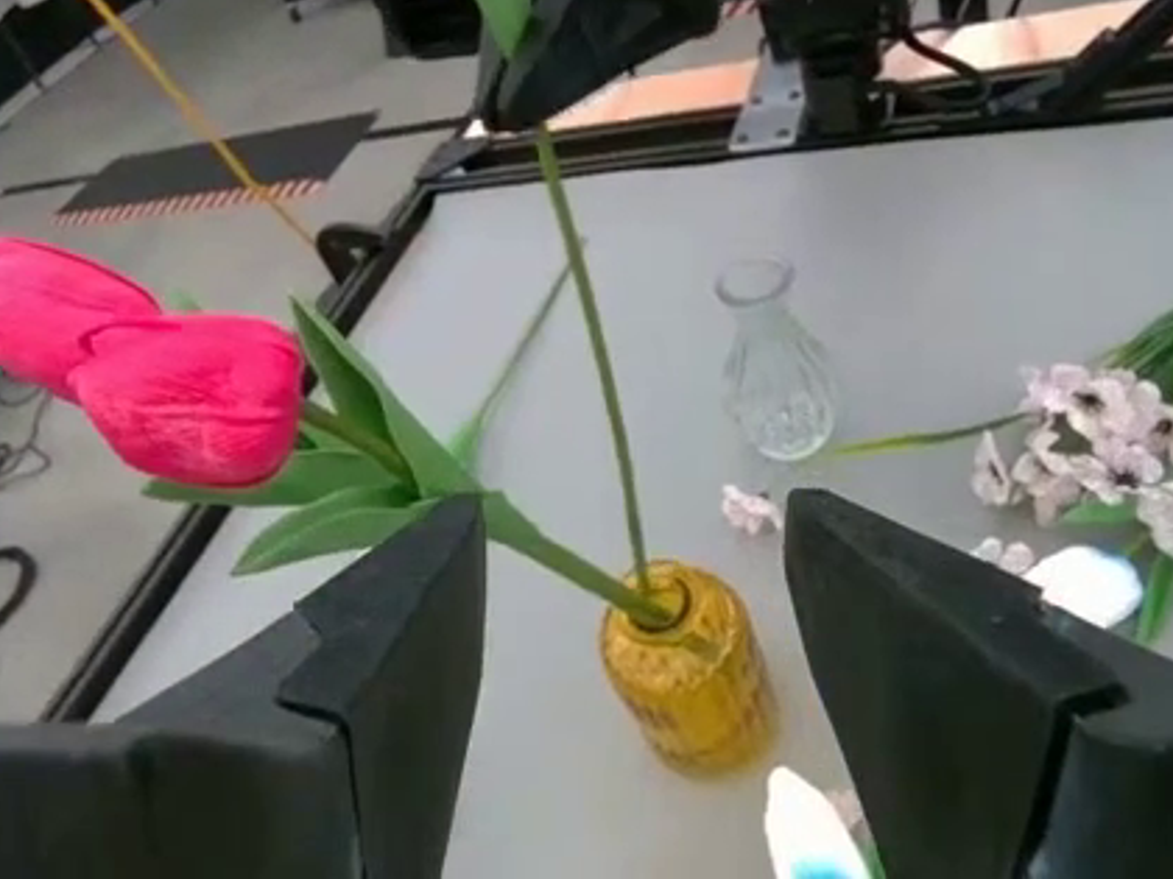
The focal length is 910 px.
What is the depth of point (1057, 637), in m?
0.068
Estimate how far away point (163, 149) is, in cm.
377.8
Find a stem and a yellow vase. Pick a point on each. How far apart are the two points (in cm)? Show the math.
Stem: at (325, 419), depth ≈ 24.4 cm
Yellow vase: at (685, 668), depth ≈ 33.5 cm
Gap in the image plane ≈ 14.7 cm
Depth gap = 33.5 - 24.4 = 9.1 cm
Total distance = √(gap in the image plane² + depth gap²) = √(14.7² + 9.1²) = 17.3 cm
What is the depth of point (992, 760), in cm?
6.5
